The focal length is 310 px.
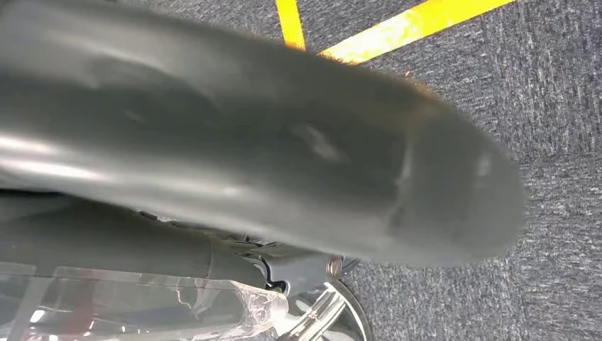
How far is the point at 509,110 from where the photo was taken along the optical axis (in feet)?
1.59

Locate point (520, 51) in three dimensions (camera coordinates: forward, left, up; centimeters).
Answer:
(46.4, -33.7, 18.8)

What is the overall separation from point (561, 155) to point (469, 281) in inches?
10.79

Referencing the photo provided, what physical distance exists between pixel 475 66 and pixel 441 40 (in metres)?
0.07

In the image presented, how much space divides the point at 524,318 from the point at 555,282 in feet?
0.29

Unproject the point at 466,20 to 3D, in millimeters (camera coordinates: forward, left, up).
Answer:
(499, -272, 253)

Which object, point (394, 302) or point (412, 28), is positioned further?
point (394, 302)

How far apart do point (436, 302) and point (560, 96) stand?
0.43m

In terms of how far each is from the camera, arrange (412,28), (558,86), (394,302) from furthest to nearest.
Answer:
1. (394,302)
2. (412,28)
3. (558,86)

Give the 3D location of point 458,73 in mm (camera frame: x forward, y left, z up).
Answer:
(521, -270, 173)

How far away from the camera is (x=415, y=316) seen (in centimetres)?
66.0

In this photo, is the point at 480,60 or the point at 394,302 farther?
the point at 394,302

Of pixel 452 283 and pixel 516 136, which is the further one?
pixel 452 283

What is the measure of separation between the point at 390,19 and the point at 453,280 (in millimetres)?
516

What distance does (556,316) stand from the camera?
501mm

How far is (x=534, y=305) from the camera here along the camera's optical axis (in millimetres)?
519

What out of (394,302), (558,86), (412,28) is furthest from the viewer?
(394,302)

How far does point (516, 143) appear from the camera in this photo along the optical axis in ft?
1.60

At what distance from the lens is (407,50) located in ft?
1.84

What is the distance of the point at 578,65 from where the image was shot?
42.7cm

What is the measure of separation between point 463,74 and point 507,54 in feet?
0.22

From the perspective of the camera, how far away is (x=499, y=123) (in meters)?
0.50

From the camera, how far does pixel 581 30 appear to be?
42.2cm
